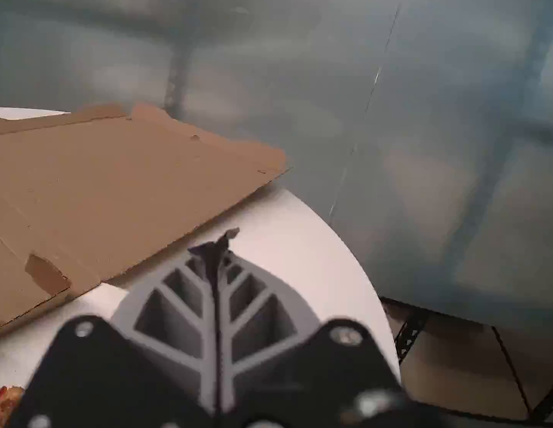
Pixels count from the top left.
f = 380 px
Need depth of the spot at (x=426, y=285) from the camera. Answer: 96.2 cm.
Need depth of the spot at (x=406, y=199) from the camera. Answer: 87.2 cm.
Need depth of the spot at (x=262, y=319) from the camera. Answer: 9.5 cm.
